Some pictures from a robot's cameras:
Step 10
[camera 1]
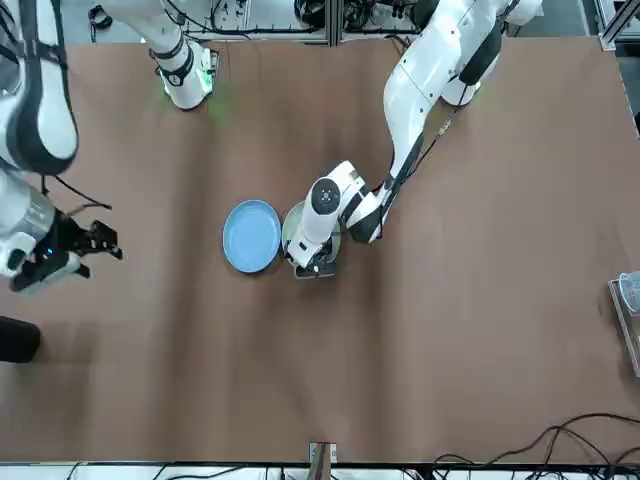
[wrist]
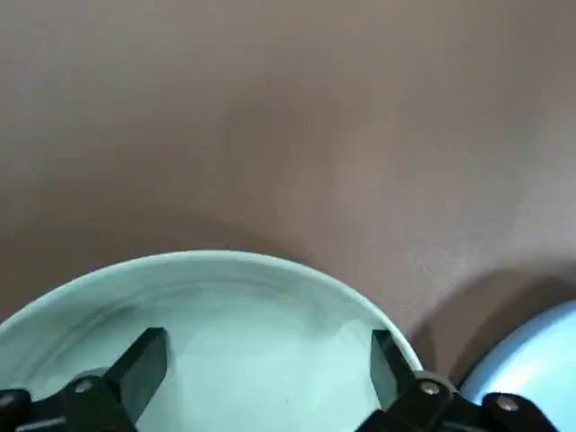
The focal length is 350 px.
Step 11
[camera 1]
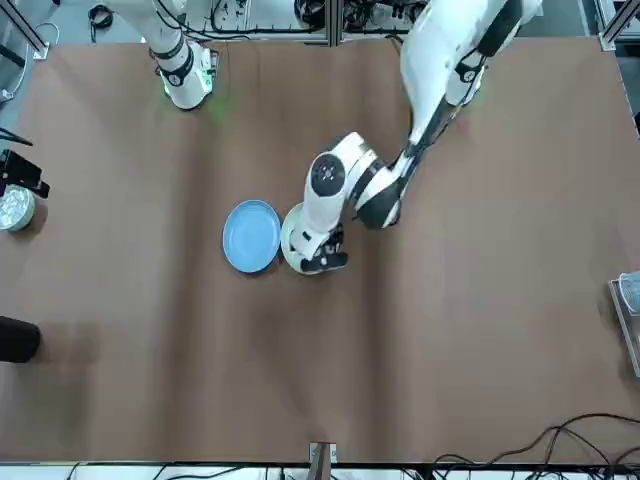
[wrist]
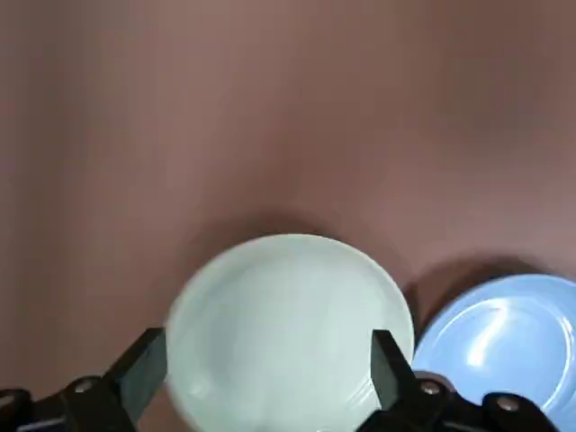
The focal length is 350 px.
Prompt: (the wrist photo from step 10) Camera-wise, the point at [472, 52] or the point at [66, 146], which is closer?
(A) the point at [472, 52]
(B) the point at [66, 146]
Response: B

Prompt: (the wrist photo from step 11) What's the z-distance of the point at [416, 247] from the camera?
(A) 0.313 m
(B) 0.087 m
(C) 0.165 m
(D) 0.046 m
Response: A

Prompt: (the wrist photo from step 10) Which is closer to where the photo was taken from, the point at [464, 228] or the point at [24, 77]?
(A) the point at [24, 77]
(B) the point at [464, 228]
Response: A

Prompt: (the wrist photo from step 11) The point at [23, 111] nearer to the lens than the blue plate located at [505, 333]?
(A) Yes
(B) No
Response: A

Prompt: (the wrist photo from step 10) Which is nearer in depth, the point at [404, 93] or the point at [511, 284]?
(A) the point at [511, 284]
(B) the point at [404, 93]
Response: B

